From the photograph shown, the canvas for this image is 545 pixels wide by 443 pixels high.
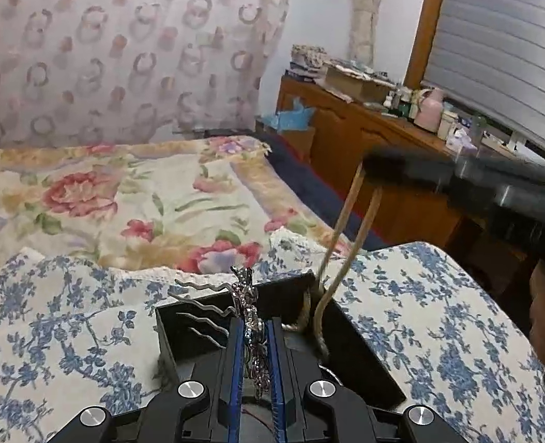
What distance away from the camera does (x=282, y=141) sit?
4.862ft

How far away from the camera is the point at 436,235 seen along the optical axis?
4.329 ft

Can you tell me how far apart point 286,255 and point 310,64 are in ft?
5.628

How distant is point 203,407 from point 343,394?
3.7 cm

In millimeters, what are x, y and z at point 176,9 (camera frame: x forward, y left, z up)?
(1519, 540, 1269)

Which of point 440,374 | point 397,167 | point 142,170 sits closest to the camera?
point 397,167

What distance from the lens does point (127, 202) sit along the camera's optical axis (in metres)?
0.882

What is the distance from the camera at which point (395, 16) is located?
65.76 inches

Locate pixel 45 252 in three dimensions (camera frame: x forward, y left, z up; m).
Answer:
(0.625, 0.548, -0.063)

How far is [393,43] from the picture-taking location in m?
1.754

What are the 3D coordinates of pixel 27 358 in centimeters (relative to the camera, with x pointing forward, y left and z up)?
(18.3, 19.8, -10.7)

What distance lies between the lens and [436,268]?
404mm

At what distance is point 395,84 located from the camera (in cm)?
174.6

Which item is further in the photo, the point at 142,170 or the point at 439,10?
the point at 439,10

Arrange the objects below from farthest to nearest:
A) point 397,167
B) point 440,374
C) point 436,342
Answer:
point 436,342 > point 440,374 > point 397,167

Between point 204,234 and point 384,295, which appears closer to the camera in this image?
point 384,295

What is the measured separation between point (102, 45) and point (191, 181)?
46.35 inches

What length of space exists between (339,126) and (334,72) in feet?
1.115

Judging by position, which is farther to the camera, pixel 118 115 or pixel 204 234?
pixel 118 115

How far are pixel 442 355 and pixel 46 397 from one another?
36.4 centimetres

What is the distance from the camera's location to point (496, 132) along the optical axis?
1.394m

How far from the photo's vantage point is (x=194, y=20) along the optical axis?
1608mm

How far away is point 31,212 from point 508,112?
2.120m
